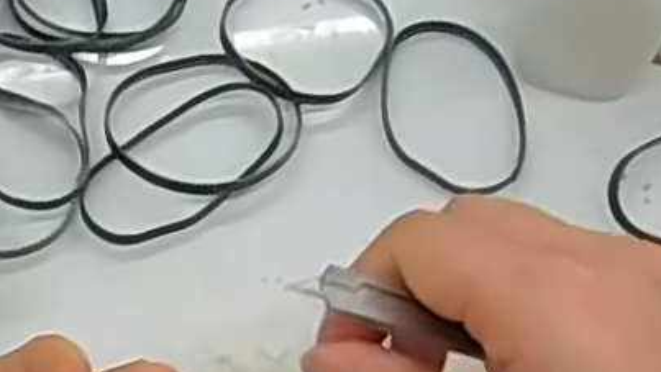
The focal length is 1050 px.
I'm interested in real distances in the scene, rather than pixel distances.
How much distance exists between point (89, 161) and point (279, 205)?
0.202ft

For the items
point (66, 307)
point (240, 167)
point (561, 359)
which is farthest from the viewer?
point (240, 167)

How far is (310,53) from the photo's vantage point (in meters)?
0.364

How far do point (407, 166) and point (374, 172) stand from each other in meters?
0.011

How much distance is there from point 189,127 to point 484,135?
0.324 ft

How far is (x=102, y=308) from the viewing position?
1.001 ft

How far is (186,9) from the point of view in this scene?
36.9 cm

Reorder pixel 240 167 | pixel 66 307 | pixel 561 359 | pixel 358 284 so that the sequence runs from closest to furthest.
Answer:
pixel 561 359, pixel 358 284, pixel 66 307, pixel 240 167

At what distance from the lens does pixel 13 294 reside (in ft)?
0.987

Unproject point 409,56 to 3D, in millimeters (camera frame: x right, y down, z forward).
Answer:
(27, -45, 373)

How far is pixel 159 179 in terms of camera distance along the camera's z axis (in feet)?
1.068

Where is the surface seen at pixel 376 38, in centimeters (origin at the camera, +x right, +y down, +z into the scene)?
(1.6, -5.2, 37.2)

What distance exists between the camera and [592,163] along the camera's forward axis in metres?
0.359

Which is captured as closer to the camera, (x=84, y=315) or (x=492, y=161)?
(x=84, y=315)

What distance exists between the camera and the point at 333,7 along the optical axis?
378 millimetres

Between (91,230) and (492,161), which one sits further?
(492,161)

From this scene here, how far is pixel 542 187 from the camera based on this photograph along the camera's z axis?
349mm

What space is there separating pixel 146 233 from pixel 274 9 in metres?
0.102

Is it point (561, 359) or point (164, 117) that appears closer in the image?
point (561, 359)

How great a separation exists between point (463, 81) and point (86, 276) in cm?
14.7

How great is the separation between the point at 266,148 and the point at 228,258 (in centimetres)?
4.0

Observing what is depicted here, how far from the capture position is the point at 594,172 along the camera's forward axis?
35.7 centimetres

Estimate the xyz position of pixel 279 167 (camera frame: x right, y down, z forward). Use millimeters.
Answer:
(-17, -6, 339)
